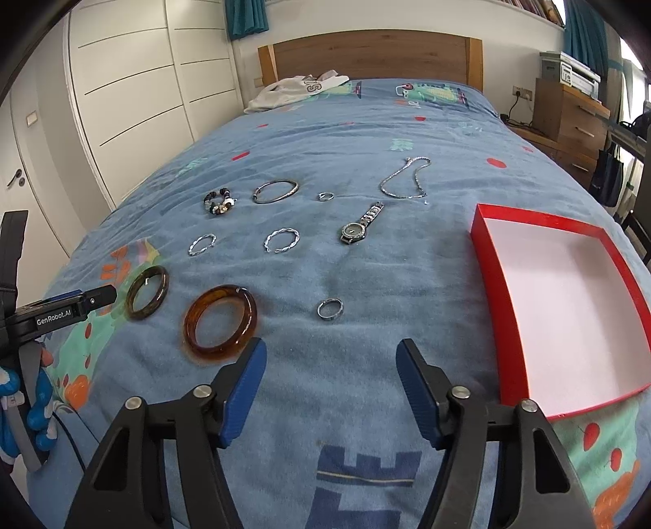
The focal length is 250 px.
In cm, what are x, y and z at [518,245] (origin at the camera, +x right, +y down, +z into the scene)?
(20.6, -3.5, 21.8)

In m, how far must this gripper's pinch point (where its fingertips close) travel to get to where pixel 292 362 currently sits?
0.056

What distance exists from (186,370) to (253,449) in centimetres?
9.1

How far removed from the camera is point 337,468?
11.9cm

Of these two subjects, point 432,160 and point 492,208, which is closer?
point 492,208

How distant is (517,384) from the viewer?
0.110m

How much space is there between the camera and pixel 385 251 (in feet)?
0.753

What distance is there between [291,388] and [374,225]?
182 mm

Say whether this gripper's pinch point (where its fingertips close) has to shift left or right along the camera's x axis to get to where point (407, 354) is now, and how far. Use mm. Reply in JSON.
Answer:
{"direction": "right", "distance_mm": 30}

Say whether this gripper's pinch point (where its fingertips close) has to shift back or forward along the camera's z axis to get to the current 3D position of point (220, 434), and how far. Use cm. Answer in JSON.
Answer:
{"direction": "back", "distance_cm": 7.3}

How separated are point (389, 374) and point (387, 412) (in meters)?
0.027

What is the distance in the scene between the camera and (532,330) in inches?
6.15

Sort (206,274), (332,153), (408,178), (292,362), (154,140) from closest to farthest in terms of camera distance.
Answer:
(292,362) < (206,274) < (408,178) < (332,153) < (154,140)

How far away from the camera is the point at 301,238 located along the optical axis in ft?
0.872

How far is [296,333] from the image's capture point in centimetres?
18.7

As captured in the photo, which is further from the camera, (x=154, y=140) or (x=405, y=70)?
(x=405, y=70)

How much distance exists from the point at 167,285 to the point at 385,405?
256 millimetres

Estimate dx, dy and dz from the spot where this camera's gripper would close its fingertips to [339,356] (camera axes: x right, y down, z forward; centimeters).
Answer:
(0.5, 1.9, 4.0)

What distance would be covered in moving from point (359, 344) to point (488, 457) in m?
0.124

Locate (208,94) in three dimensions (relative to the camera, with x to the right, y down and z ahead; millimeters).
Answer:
(-848, -1266, 1239)

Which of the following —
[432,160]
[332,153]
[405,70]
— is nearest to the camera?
[432,160]

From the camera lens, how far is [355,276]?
215mm

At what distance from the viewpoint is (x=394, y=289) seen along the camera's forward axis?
7.78 inches

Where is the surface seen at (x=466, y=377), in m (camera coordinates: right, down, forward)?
(0.092, 0.068, 0.144)

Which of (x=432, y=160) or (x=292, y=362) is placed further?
(x=432, y=160)

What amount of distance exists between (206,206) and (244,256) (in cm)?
16.0

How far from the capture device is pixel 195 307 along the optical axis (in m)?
0.217
